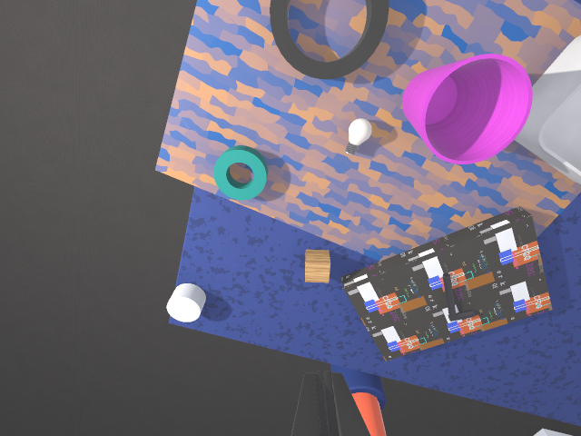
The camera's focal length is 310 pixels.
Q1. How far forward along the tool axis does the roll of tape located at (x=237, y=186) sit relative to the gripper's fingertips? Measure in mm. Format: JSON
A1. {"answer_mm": 272}

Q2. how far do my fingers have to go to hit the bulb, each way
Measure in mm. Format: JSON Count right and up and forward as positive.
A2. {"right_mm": 59, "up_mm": 33, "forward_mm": 258}

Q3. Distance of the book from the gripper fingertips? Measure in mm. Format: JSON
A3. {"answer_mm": 383}

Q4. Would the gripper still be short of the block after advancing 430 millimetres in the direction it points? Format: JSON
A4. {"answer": false}

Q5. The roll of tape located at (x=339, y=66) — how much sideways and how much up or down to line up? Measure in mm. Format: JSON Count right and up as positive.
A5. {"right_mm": 35, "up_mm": 97}

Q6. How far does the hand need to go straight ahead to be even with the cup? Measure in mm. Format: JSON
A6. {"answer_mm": 248}

